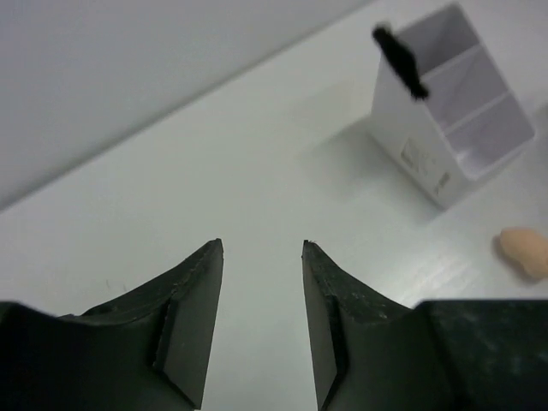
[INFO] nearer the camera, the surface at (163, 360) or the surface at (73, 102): The surface at (163, 360).
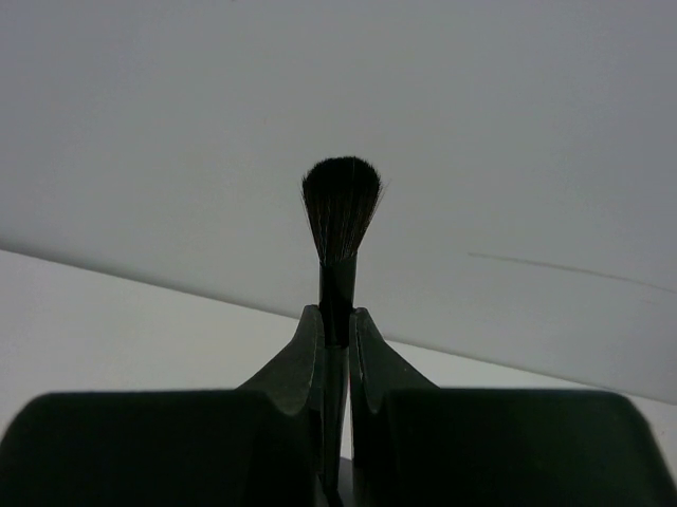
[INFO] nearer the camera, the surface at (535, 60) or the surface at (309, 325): The surface at (309, 325).
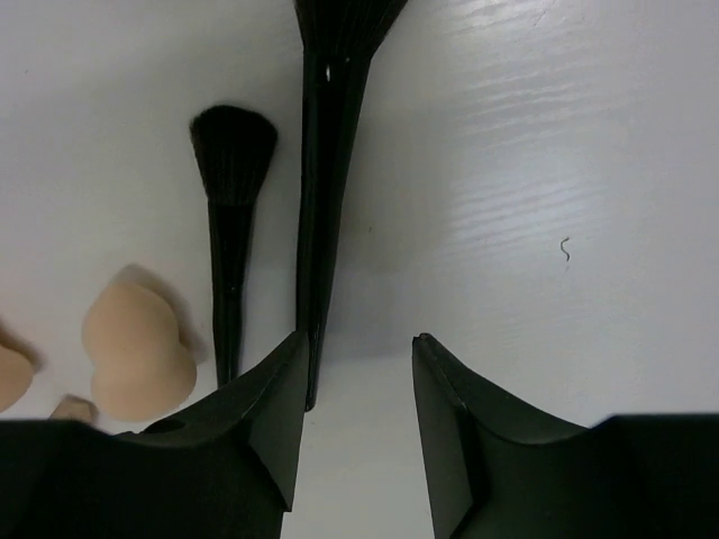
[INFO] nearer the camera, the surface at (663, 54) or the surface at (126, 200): The surface at (663, 54).
